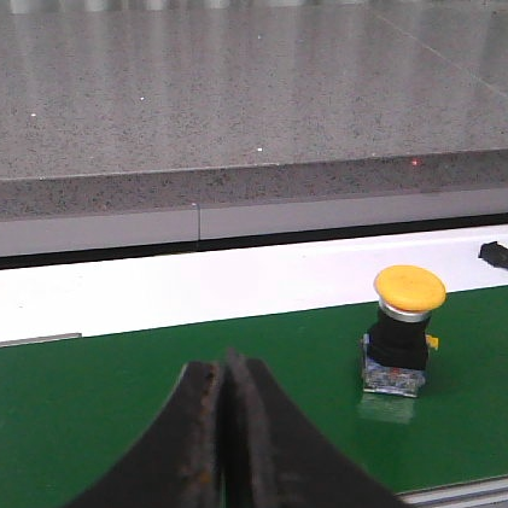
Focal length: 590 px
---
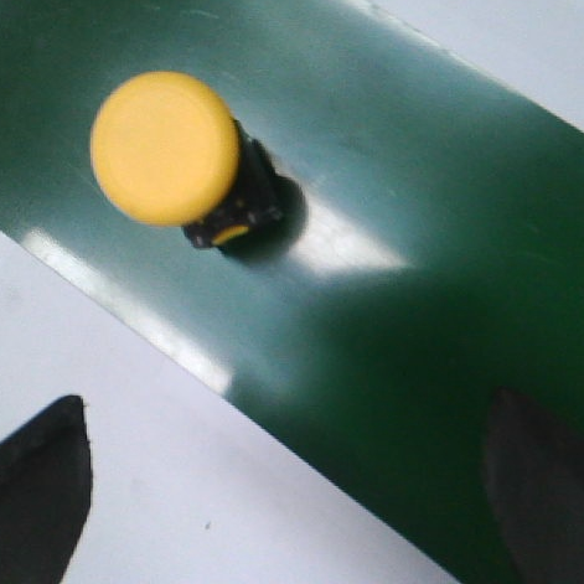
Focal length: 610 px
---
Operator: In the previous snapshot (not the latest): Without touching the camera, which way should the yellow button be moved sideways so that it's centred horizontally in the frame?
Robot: left
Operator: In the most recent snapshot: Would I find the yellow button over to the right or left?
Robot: left
